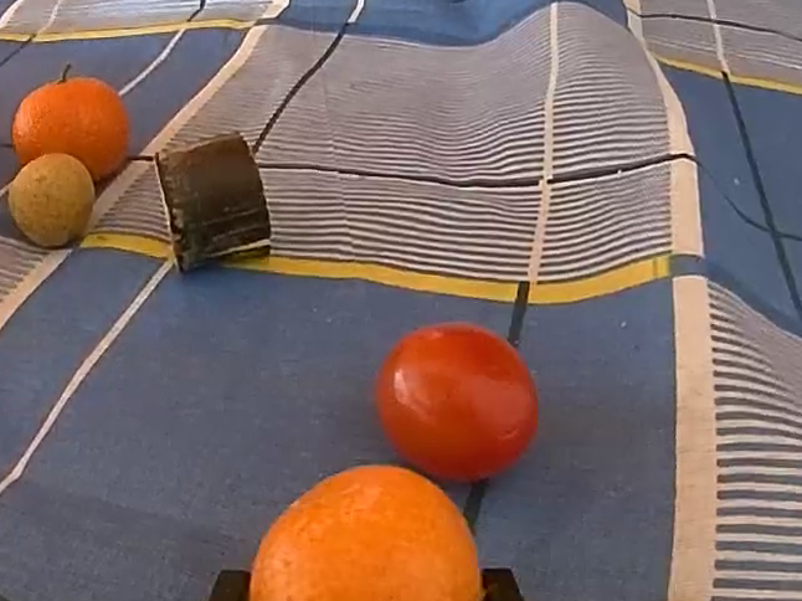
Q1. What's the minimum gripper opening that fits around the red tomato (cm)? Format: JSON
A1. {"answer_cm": 2.8}

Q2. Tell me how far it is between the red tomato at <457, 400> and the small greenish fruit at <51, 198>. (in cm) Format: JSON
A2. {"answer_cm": 13.5}

